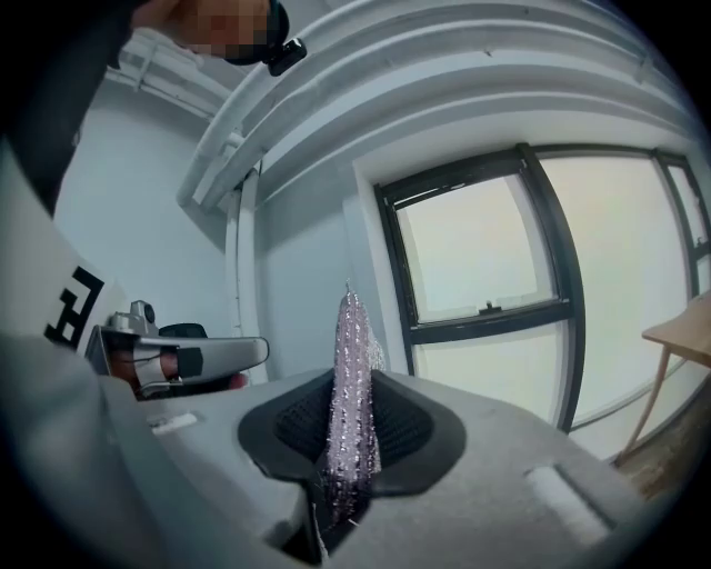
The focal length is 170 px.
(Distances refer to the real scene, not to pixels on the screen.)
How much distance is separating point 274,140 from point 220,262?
3.072 feet

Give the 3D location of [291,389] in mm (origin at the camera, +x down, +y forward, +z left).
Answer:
(51, 71, 32)

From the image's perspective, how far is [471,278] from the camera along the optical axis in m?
0.774

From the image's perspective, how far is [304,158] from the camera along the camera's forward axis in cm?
87.4

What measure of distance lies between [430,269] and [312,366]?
2.700 ft

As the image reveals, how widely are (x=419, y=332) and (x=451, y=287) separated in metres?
0.298

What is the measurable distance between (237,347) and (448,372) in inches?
39.72

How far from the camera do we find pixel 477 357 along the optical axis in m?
0.729

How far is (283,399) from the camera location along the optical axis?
61 millimetres

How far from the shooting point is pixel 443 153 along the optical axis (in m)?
0.692

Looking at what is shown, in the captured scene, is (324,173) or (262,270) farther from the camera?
(262,270)

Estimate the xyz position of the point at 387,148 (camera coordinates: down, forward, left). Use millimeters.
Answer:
(-636, 647, -140)

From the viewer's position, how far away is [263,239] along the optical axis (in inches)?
41.07

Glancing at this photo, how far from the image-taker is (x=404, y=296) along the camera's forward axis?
0.854m

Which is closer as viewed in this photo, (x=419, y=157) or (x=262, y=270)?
(x=419, y=157)

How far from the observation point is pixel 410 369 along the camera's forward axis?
80.7 centimetres

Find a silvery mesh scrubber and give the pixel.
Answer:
(352, 368)

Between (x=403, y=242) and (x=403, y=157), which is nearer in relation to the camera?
(x=403, y=157)
